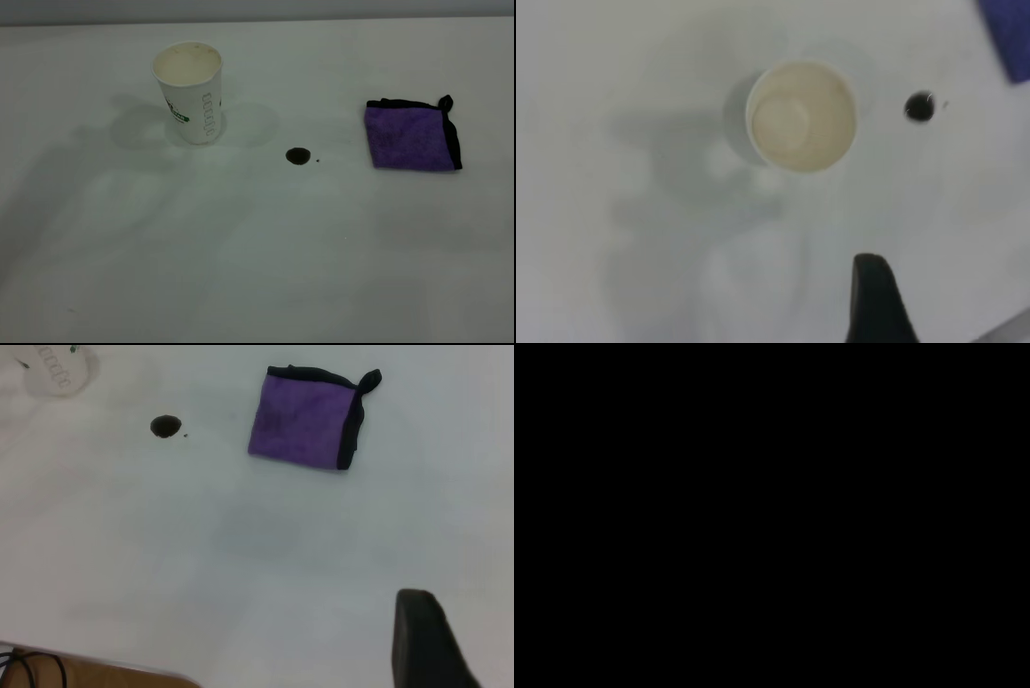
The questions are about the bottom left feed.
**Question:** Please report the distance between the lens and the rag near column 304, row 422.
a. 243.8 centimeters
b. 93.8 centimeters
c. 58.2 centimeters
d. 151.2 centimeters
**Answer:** c

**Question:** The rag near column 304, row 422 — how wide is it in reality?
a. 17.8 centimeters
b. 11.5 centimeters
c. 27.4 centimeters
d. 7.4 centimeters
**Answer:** b

